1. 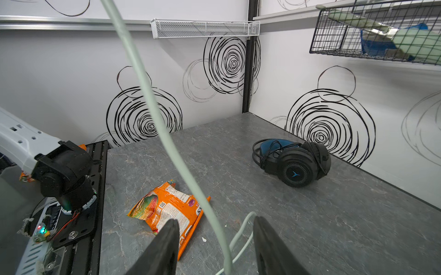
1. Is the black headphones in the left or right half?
Right
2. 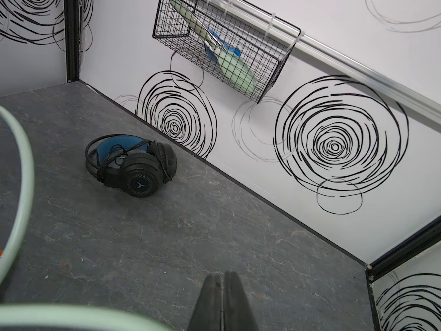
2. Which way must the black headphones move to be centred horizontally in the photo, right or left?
Right
